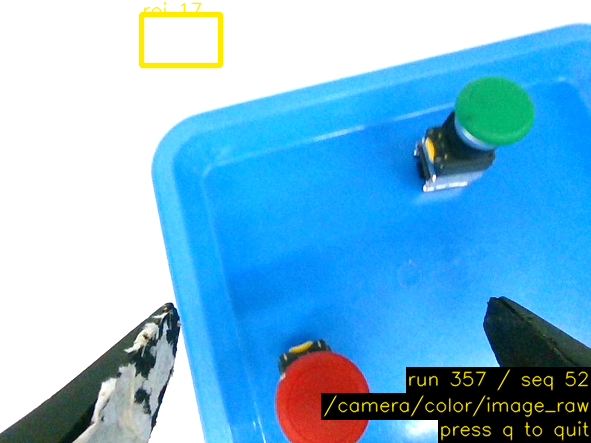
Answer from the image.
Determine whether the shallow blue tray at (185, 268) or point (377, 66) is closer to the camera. The shallow blue tray at (185, 268).
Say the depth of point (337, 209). 25.0 cm.
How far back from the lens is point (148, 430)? 8.5 cm.
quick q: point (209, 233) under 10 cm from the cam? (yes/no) No.
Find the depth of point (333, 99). 24.0 cm.
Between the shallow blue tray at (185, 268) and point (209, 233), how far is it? 3.6 cm.
